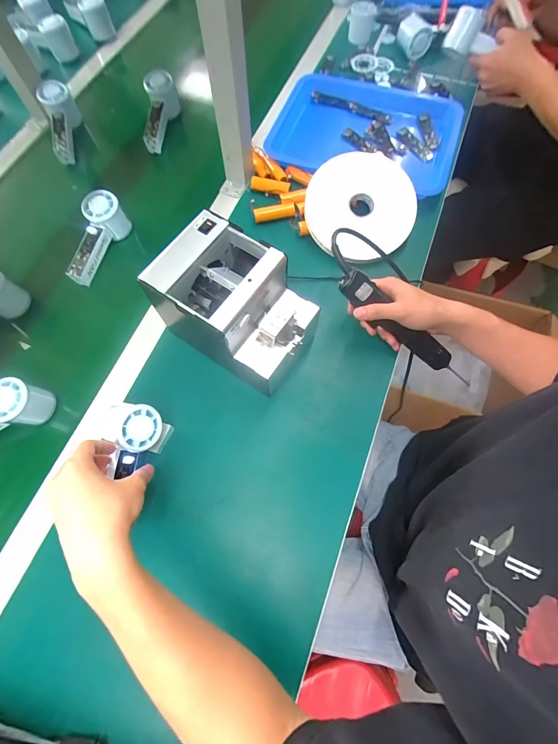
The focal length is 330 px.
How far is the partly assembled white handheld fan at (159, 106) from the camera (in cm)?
64.3
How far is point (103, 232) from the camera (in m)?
0.513
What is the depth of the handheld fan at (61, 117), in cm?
63.3
